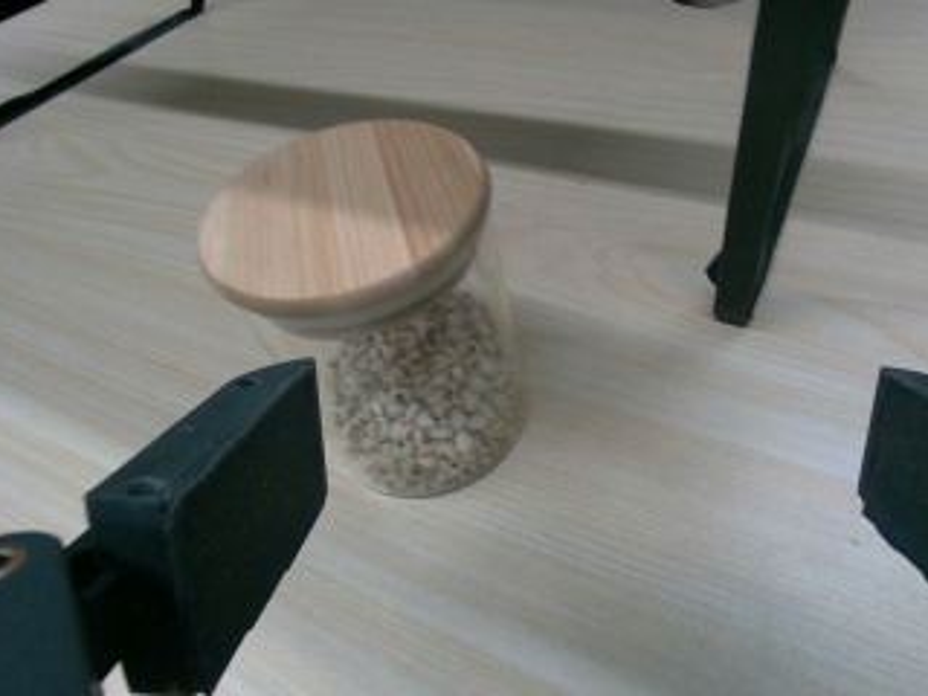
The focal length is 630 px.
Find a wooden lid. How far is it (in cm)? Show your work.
Location: (343, 224)
Edge pixels: (207, 274), (488, 180)
Span in the image = √((488 - 207)² + (274 - 180)²) = 296 px
Real span ≈ 6.3 cm
Depth = focal length × real span / span in the image = 630 × 6.3 / 296 = 13.4 cm
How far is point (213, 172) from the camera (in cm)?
32.3
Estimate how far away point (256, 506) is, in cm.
7.2
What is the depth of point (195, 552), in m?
0.06
